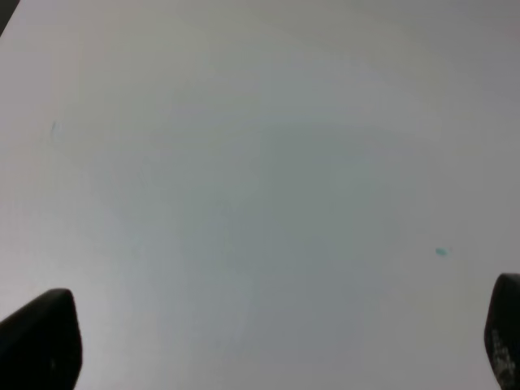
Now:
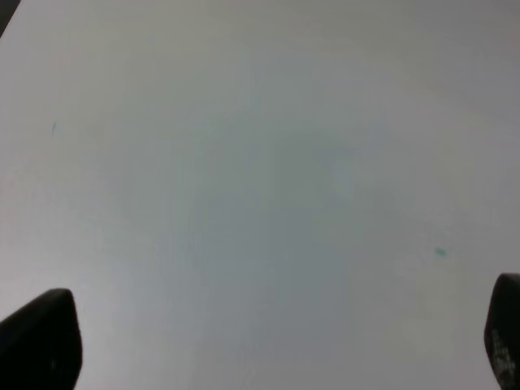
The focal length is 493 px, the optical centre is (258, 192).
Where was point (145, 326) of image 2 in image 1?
[144, 326]
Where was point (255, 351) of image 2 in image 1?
[254, 352]
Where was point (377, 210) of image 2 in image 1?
[376, 210]
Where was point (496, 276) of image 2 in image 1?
[496, 276]
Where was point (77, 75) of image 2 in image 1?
[76, 75]
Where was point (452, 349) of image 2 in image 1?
[452, 350]
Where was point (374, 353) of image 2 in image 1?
[373, 354]
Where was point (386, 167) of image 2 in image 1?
[385, 167]
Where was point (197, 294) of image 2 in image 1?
[195, 295]
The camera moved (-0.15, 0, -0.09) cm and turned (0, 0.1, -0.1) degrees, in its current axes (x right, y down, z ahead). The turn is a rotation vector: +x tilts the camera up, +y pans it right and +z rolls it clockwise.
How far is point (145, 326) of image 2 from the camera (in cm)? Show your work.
Match in image 1: (144, 326)
Lens distortion: small
Without the rotation = (144, 326) rotated by (0, -0.1, 0.1) degrees = (143, 326)
Shift in x = 143 − 145 = -2 px, too small to triangulate
Depth by eye ≈ 34.5 cm
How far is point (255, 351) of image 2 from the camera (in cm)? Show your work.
Match in image 1: (254, 352)
Lens distortion: small
Without the rotation = (254, 352) rotated by (0, -0.1, 0.1) degrees = (253, 352)
Shift in x = 253 − 255 = -2 px, too small to triangulate
Depth by eye ≈ 34.5 cm
